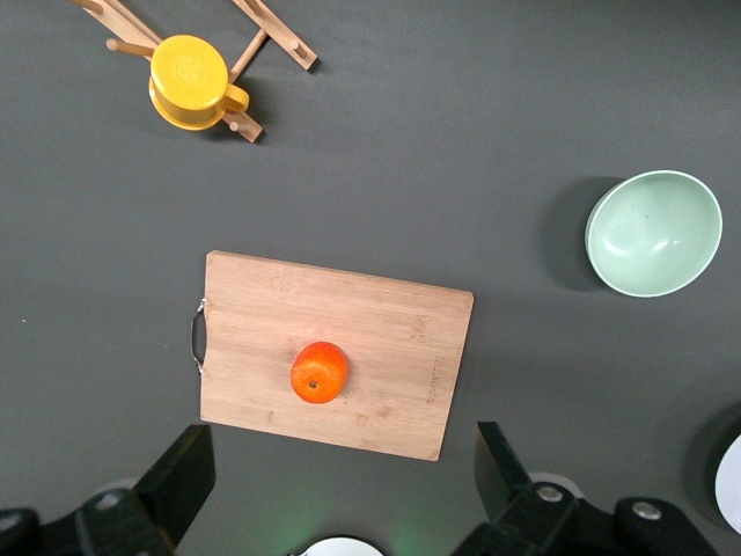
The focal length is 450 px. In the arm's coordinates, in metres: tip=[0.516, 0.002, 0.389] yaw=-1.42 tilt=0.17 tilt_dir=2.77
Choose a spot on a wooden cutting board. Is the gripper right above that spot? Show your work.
Wooden cutting board: at (381, 348)
Where the gripper would land: (392, 257)
Gap right in the image ≈ -0.015 m
Gap up in the image ≈ -0.115 m
Image right, in the arm's axes = (cos(yaw), sin(yaw)) = (cos(-1.42), sin(-1.42)) = (0.150, -0.989)
Image up, in the arm's axes = (-sin(yaw), cos(yaw)) = (0.989, 0.150)
Move = gap right × image right + gap up × image up = -0.015 × (0.150, -0.989) + (-0.115) × (0.989, 0.150) = (-0.116, -0.002) m
New position = tip + move = (0.516, 0.002) + (-0.116, -0.002) = (0.400, 0.000) m
Distance to move = √((-0.116)² + (-0.002)²) = 0.116 m
Lined up (within 0.02 m)? 0.116 ≥ 0.02, so no
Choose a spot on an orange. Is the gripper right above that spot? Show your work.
Orange: at (317, 373)
Where the gripper would land: (392, 257)
Gap right in the image ≈ -0.087 m
Gap up in the image ≈ -0.124 m
Image right, in the arm's axes = (cos(yaw), sin(yaw)) = (cos(-1.42), sin(-1.42)) = (0.150, -0.989)
Image up, in the arm's axes = (-sin(yaw), cos(yaw)) = (0.989, 0.150)
Move = gap right × image right + gap up × image up = -0.087 × (0.150, -0.989) + (-0.124) × (0.989, 0.150) = (-0.136, 0.067) m
New position = tip + move = (0.516, 0.002) + (-0.136, 0.067) = (0.380, 0.069) m
Distance to move = √((-0.136)² + 0.067²) = 0.152 m
Lined up (within 0.02 m)? 0.152 ≥ 0.02, so no
